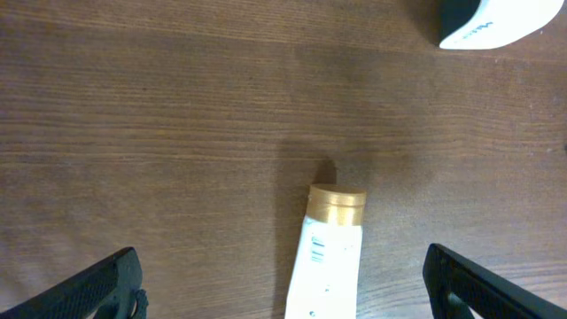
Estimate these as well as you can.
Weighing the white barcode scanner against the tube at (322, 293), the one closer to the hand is the tube.
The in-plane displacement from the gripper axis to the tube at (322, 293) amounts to 3.2 cm to the right and 13.3 cm down.
